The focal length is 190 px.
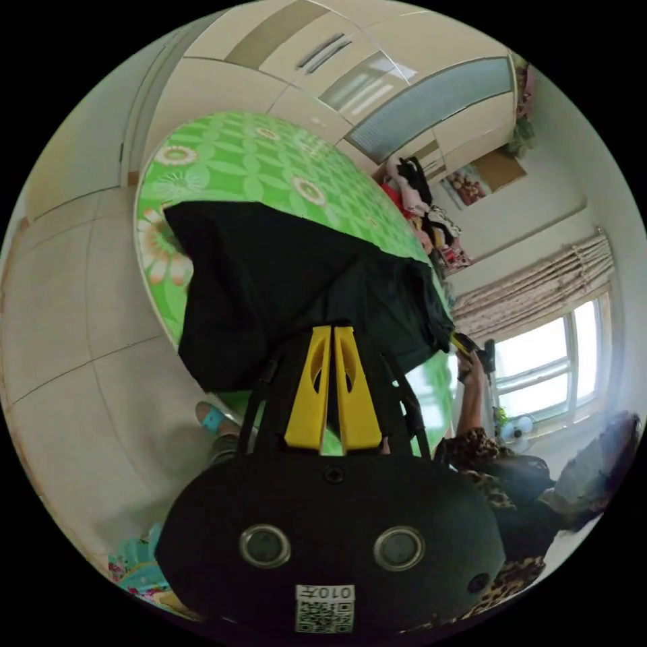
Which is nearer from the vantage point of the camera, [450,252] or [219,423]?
[219,423]

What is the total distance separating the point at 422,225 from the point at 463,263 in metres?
0.823

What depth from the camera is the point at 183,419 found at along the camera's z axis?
79.7cm

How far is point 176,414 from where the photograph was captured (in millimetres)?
776

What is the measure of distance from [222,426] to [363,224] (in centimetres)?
112.4

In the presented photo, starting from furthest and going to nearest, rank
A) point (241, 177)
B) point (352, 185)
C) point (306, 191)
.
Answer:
point (352, 185) > point (306, 191) > point (241, 177)

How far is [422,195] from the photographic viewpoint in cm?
124.7

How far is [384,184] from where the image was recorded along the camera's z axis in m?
1.275

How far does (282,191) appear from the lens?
11.43 inches

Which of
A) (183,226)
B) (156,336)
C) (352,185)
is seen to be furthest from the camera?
(156,336)

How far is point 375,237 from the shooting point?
496 millimetres

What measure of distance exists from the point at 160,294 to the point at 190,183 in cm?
18.0

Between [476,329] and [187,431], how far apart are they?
304.1 centimetres

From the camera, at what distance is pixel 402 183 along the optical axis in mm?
1163

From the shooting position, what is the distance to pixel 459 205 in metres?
1.837

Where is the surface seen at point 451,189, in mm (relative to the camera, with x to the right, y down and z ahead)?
(1716, -1923, 1795)

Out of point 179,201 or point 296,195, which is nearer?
point 179,201

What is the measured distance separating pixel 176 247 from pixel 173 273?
0.031 metres

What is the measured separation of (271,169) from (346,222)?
0.687 ft

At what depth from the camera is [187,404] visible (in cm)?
84.1

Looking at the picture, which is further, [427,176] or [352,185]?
[427,176]

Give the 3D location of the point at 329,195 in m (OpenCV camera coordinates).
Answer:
(0.011, -0.338, 0.406)

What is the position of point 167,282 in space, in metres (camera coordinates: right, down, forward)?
(-0.143, -0.043, 0.133)
